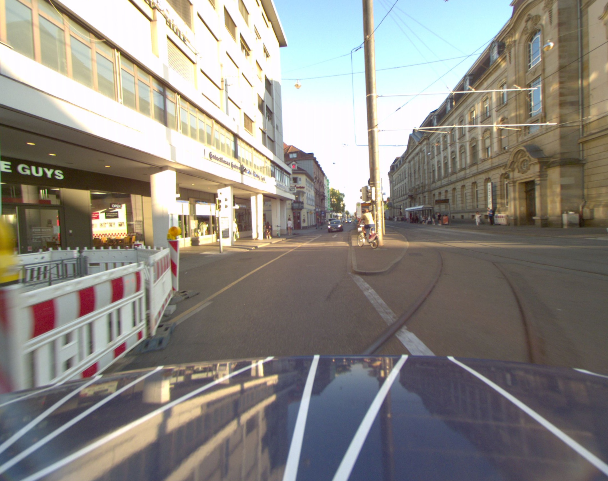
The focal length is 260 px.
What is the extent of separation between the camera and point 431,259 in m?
9.13

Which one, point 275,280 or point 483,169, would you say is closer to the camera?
point 275,280

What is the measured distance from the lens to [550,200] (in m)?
19.0

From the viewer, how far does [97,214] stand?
16059 mm

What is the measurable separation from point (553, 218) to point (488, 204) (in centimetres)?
1164

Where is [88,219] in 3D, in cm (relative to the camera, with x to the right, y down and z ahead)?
(-944, -94, 1193)

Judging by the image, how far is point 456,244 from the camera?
1299 cm

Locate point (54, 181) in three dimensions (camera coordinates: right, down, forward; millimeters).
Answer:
(-9759, -2349, 10629)

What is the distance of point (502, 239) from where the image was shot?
44.8 ft

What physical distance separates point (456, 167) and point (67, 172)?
42.8 m

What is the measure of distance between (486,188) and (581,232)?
18894 mm

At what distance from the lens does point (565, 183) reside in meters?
17.8

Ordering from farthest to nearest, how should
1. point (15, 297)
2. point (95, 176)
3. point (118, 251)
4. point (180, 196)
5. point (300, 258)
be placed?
point (180, 196)
point (118, 251)
point (95, 176)
point (300, 258)
point (15, 297)

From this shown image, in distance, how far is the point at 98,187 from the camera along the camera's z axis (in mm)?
12429

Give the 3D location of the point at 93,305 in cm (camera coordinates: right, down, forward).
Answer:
(-205, 62, 271)

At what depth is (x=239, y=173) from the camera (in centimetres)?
1667

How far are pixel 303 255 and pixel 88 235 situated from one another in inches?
374

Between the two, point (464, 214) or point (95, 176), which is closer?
point (95, 176)

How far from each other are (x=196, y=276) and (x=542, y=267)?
1063cm

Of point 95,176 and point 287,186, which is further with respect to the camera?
point 287,186

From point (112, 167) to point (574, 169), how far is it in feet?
92.7

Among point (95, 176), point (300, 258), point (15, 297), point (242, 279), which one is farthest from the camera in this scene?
point (95, 176)

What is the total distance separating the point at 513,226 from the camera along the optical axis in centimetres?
2038
